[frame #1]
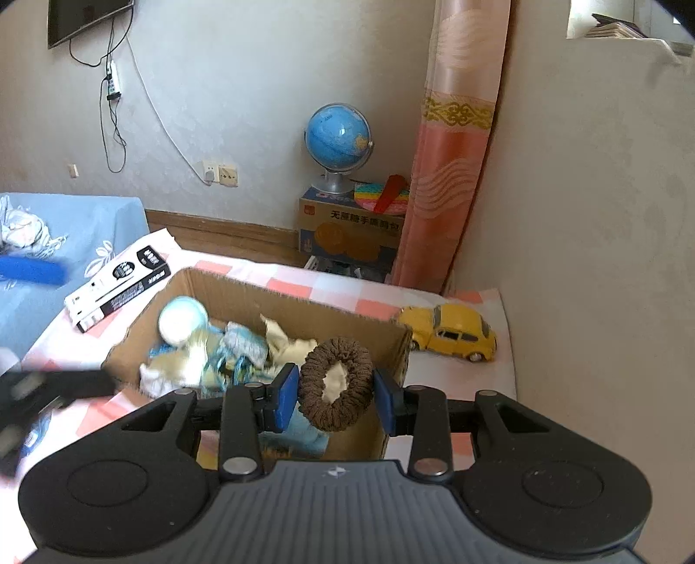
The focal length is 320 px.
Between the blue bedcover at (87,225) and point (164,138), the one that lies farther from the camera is point (164,138).
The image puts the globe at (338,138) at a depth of 83.9 cm.
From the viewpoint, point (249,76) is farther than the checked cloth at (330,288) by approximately 52.6 cm.
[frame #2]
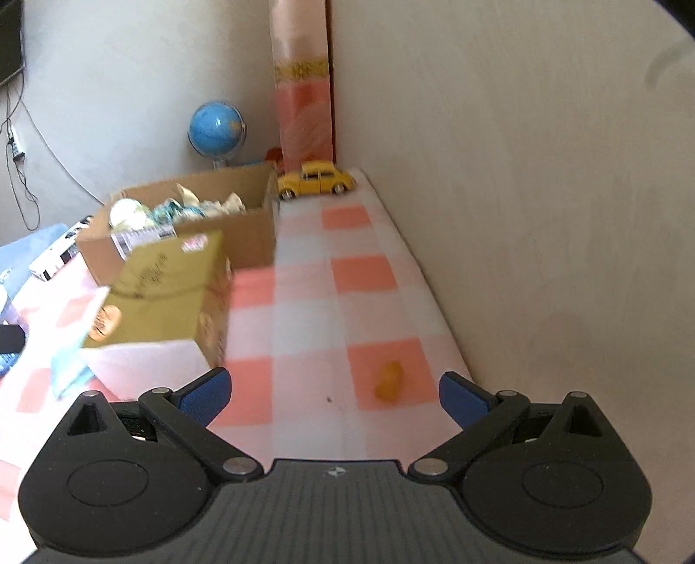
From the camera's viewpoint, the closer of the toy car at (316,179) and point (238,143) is the toy car at (316,179).
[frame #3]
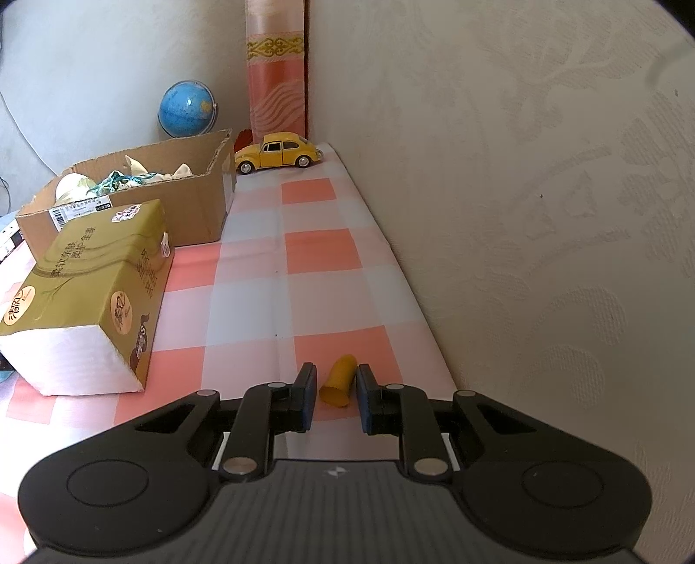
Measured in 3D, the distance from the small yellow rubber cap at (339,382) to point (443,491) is 10.6 cm.
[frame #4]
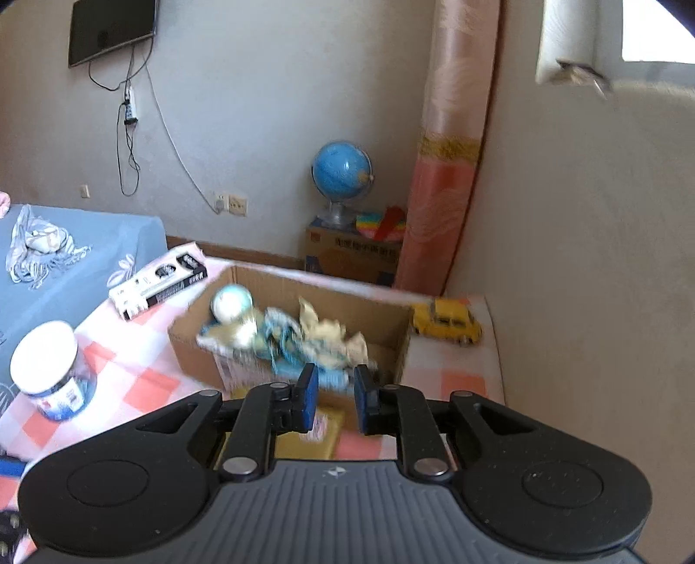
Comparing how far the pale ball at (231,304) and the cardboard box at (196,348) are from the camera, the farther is the pale ball.
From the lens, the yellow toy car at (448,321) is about 39.9 cm away.
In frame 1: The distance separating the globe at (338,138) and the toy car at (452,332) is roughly 72.6 cm.
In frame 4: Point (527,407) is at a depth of 27.8 cm.
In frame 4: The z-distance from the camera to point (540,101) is 32.9 cm.
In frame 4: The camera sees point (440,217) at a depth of 76.9 cm.
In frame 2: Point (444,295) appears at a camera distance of 26.0 cm.
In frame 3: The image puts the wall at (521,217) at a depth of 11.1 cm.
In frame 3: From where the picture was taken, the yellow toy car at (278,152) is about 37.6 cm away.
